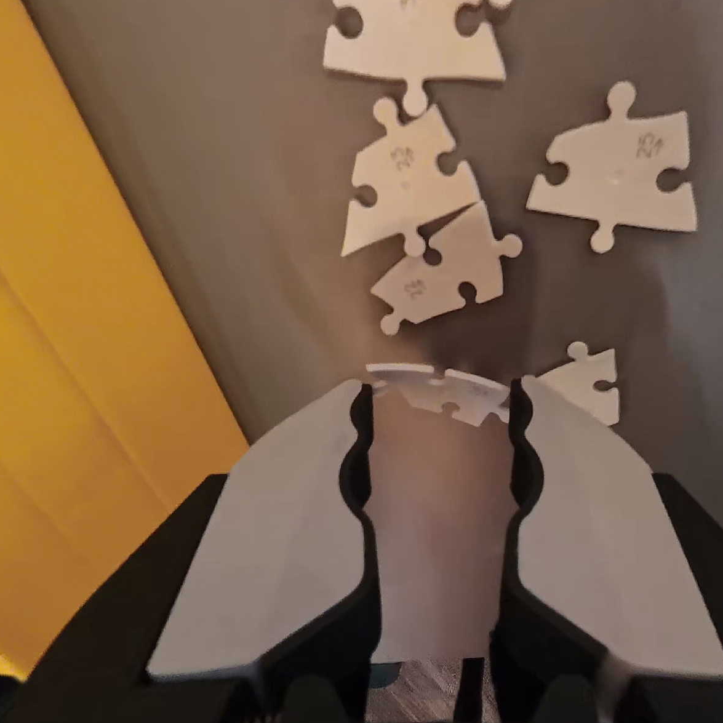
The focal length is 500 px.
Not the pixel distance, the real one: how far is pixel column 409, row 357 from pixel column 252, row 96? Estimated: 79mm.
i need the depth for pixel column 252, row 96 138mm, roughly.
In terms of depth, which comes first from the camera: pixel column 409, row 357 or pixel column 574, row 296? Closer: pixel column 574, row 296
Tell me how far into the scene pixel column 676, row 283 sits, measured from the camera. The depth is 122mm.
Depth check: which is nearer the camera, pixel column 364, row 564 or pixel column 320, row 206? Pixel column 364, row 564 is closer.
